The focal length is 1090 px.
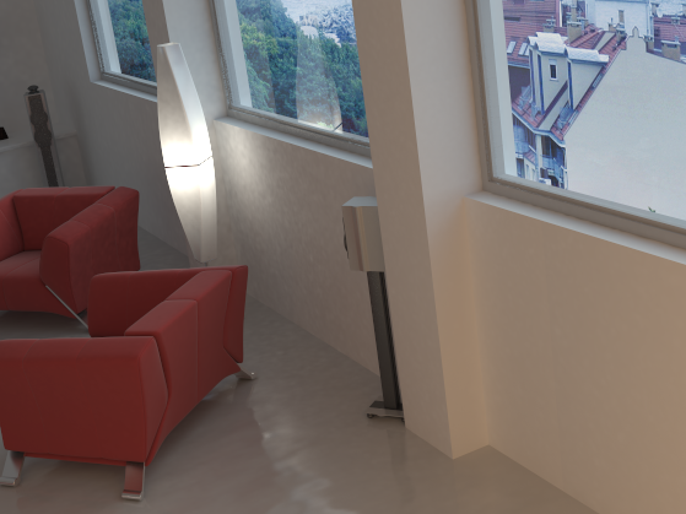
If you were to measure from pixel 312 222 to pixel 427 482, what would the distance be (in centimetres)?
183

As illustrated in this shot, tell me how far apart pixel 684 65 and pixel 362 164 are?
6.95 feet

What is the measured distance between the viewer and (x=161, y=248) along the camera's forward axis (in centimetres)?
857

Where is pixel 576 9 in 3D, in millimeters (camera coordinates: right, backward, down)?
(840, -3934, -895)

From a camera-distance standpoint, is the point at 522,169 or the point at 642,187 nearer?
the point at 642,187

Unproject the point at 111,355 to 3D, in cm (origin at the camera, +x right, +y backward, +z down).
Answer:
(-104, -484, 44)

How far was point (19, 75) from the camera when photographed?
34.6 feet

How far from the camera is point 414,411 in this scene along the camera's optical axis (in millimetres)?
5204

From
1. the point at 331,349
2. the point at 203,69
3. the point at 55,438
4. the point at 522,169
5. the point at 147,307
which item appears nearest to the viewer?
the point at 522,169

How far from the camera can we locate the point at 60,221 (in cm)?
758

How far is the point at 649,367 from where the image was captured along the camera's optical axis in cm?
394

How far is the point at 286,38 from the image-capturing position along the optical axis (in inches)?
239

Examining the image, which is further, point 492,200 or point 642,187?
point 492,200

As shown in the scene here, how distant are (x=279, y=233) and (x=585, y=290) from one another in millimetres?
2794

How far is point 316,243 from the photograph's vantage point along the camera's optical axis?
615 centimetres

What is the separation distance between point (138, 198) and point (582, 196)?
13.5ft

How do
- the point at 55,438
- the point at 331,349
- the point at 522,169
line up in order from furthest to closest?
the point at 331,349 > the point at 55,438 > the point at 522,169

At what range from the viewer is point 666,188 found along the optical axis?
3.79m

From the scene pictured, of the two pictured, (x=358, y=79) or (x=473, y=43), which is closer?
(x=473, y=43)

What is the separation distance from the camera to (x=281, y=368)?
242 inches

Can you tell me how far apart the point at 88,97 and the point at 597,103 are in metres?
6.51

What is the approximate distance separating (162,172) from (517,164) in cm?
434

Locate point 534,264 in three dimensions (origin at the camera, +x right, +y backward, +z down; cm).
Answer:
(76, -437, 3)
